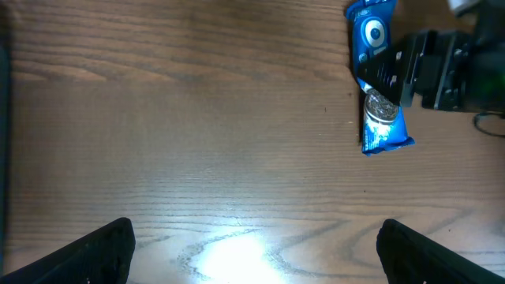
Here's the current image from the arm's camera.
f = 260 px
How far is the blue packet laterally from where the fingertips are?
13.0 cm to the right
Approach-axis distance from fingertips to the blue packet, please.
25.4 cm
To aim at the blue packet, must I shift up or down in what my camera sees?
Up
